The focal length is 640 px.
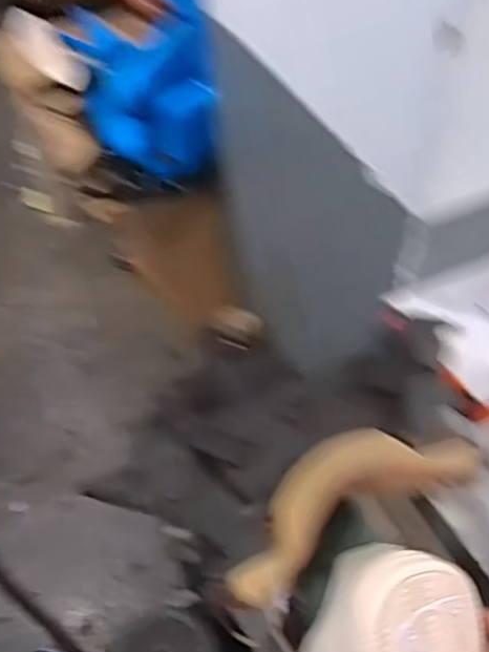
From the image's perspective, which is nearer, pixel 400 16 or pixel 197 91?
pixel 400 16

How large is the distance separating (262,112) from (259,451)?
970 millimetres

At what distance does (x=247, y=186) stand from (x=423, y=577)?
110.8cm

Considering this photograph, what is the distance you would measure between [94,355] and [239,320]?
5.182ft

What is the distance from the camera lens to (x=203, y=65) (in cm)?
135.0

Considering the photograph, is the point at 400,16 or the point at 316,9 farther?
the point at 316,9

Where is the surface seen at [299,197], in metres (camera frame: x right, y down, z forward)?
(0.116, -0.237, 1.328)

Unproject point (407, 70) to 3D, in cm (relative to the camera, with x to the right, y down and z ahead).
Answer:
(21.1, -30.9, 86.6)

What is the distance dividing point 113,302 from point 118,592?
929 millimetres

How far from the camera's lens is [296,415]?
1.547 ft

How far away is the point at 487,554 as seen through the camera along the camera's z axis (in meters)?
0.766

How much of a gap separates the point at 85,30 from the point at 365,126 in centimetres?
100.2

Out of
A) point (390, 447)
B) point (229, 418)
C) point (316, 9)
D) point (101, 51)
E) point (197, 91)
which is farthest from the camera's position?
point (101, 51)

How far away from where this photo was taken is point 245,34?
113.5cm

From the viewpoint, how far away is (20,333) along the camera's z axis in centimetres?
209.2

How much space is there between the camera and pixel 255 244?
141.9 cm

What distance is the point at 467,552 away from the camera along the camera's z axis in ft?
2.535

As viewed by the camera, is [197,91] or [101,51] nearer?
[197,91]

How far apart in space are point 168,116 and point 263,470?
106.0cm

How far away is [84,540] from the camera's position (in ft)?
5.333

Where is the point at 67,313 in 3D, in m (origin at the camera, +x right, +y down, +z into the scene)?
(-0.538, -0.015, 2.132)

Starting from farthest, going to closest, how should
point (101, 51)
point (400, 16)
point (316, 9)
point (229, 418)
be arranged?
point (101, 51) > point (316, 9) > point (400, 16) > point (229, 418)

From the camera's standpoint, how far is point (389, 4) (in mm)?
866
